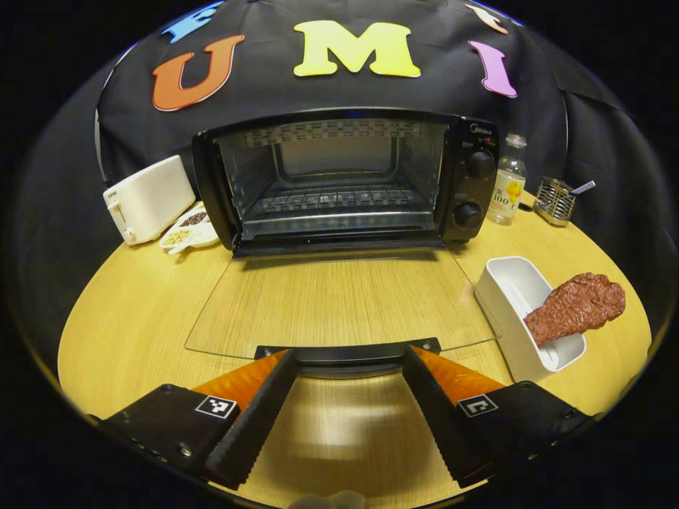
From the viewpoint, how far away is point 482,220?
0.230 metres

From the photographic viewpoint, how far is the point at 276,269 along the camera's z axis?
10.70 inches

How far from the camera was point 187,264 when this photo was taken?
28.7 centimetres

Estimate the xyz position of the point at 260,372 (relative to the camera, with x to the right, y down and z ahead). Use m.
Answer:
(-0.047, 0.076, 0.108)

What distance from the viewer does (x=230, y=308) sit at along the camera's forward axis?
0.726ft

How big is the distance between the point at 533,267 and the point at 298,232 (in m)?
0.270

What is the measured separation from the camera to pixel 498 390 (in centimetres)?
6.2

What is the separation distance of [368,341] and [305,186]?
0.316 metres

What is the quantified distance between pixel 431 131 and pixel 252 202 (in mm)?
256

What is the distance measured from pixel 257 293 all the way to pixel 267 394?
16.4cm

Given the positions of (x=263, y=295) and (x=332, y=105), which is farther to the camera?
(x=332, y=105)

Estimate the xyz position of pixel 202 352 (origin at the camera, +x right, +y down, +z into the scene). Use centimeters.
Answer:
(-13.6, 10.7, 17.3)

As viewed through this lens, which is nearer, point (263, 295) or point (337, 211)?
point (263, 295)

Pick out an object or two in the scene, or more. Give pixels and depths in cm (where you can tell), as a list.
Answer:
- white tray [509, 283]: 19.9 cm
- meat [576, 305]
- lowered glass door [339, 304]
- oven [347, 180]: 39.0 cm

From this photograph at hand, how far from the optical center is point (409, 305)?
0.211 metres

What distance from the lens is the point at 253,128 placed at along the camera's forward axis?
0.175 m

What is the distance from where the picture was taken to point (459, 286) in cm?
22.3

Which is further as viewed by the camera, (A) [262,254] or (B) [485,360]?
(A) [262,254]
